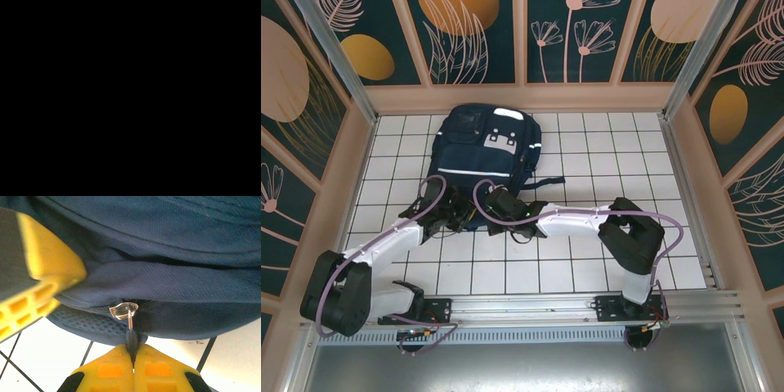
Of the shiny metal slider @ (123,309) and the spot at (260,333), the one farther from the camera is the spot at (260,333).
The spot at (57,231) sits 12.1 centimetres from the camera.
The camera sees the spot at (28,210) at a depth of 12.2 centimetres.
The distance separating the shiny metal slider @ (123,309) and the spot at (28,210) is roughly 10.8 centimetres.
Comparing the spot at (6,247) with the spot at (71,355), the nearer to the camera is the spot at (6,247).
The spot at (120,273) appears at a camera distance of 9.9 centimetres.
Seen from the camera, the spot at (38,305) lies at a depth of 8.1 centimetres.
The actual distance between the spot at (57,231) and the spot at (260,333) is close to 17.2 centimetres.
